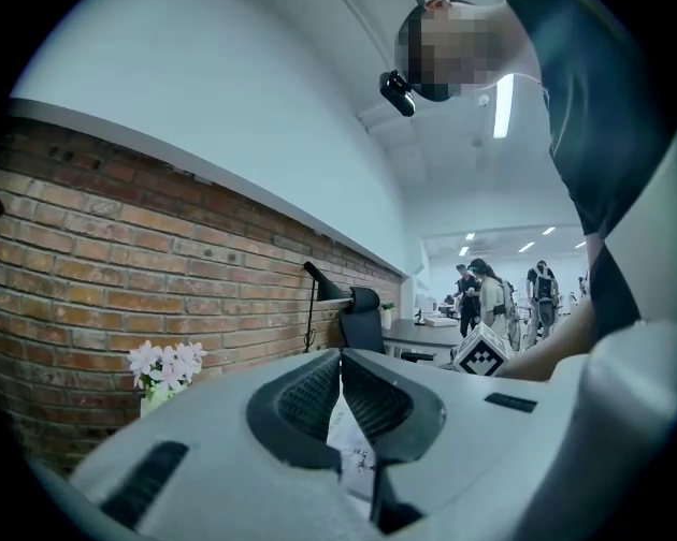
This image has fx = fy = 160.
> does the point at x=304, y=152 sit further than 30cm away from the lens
Yep
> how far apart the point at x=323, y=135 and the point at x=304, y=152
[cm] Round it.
28cm
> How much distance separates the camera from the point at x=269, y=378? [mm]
72mm
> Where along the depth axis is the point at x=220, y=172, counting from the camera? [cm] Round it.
38cm
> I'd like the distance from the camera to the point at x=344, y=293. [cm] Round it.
69cm
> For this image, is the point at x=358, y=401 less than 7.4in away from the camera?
Yep
